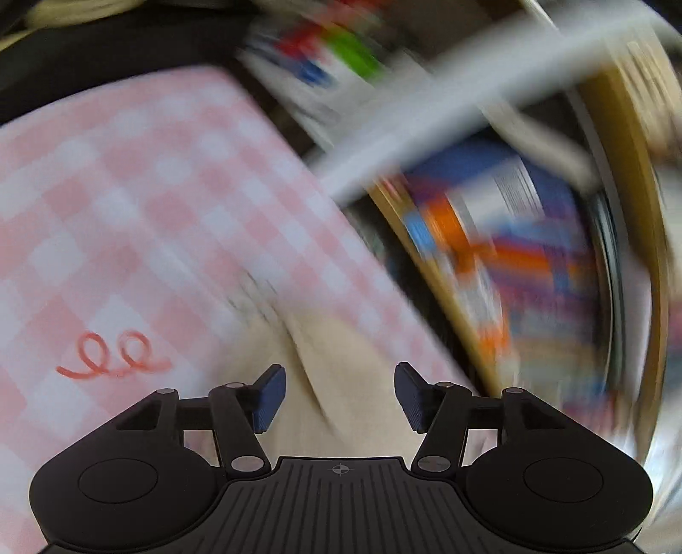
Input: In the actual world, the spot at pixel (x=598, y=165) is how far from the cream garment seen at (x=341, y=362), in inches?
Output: 16.0 in.
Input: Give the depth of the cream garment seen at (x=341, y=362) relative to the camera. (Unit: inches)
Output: 9.7 in.
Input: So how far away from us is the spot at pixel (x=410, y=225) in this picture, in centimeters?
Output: 32.7 cm.
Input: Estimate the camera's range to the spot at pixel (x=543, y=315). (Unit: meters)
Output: 0.418 m.
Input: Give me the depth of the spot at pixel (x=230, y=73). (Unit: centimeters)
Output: 26.2 cm.
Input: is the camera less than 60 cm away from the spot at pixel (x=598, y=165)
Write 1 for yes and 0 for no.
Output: 1
